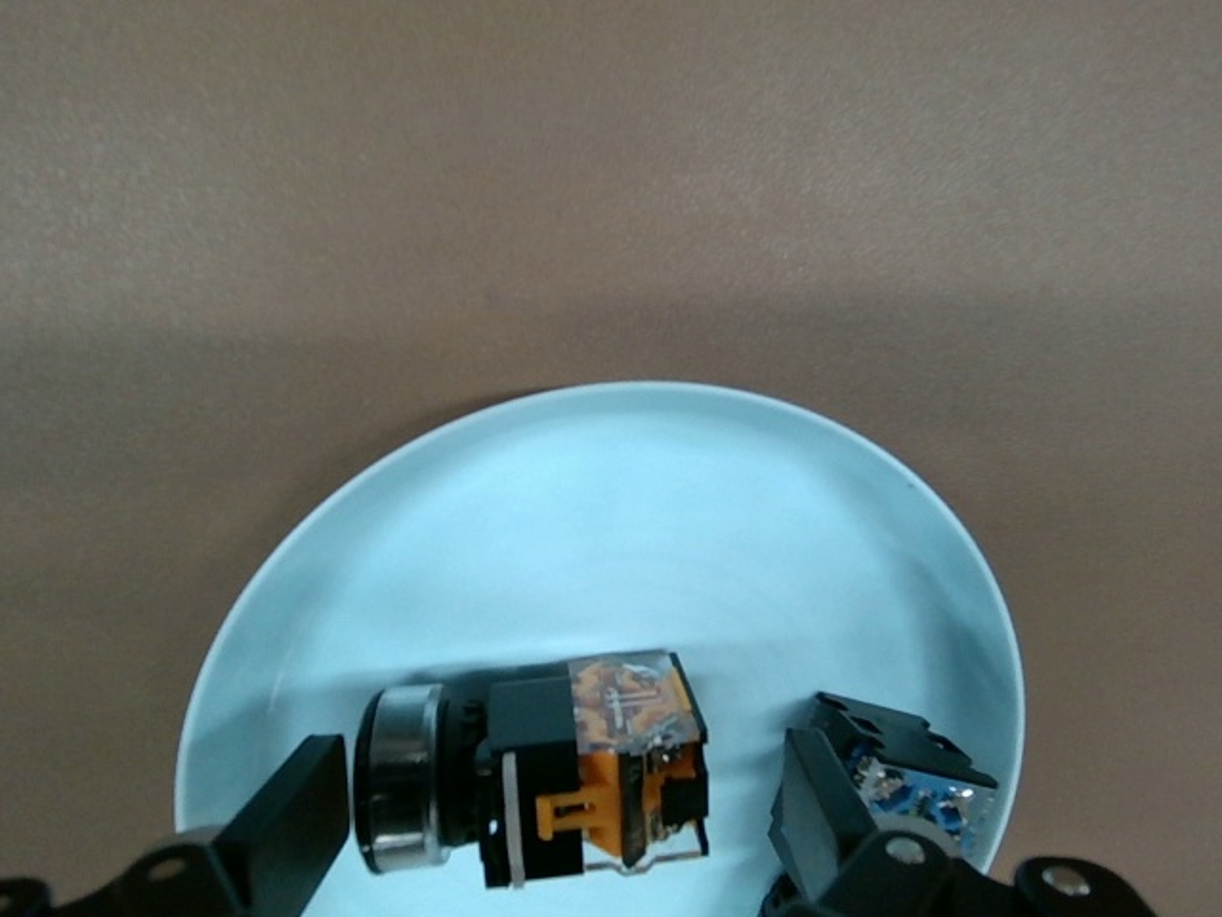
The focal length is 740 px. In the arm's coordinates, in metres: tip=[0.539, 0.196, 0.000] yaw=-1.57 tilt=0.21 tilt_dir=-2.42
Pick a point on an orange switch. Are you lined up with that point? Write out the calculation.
Orange switch: at (543, 765)
Where the gripper would land: (570, 746)
Error right in the image ≈ -0.007 m
Error up in the image ≈ 0.012 m, after correcting for the viewing angle (in raw pixels, the point is below the landing spot)
Image right, in the arm's axes = (cos(yaw), sin(yaw)) = (cos(-1.57), sin(-1.57)) = (0.001, -1.000)
Image up, in the arm's axes = (-sin(yaw), cos(yaw)) = (1.000, 0.001)
Move = error right × image right + error up × image up = -0.007 × (0.001, -1.000) + 0.012 × (1.000, 0.001) = (0.012, 0.007) m
Goal = tip + move = (0.539, 0.196) + (0.012, 0.007) = (0.551, 0.203) m
Length of the move = √(0.012² + 0.007²) = 0.014 m
Lined up (within 0.02 m)? 0.014 < 0.02, so yes
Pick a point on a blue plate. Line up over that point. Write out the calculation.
Blue plate: at (611, 518)
Where the gripper would land: (570, 746)
Error right in the image ≈ 0.011 m
Error up in the image ≈ 0.049 m
Image right, in the arm's axes = (cos(yaw), sin(yaw)) = (cos(-1.57), sin(-1.57)) = (0.001, -1.000)
Image up, in the arm's axes = (-sin(yaw), cos(yaw)) = (1.000, 0.001)
Move = error right × image right + error up × image up = 0.011 × (0.001, -1.000) + 0.049 × (1.000, 0.001) = (0.049, -0.011) m
Goal = tip + move = (0.539, 0.196) + (0.049, -0.011) = (0.588, 0.185) m
Length of the move = √(0.049² + (-0.011)²) = 0.050 m
Lined up before the move (within 0.02 m)? 0.050 ≥ 0.02, so no
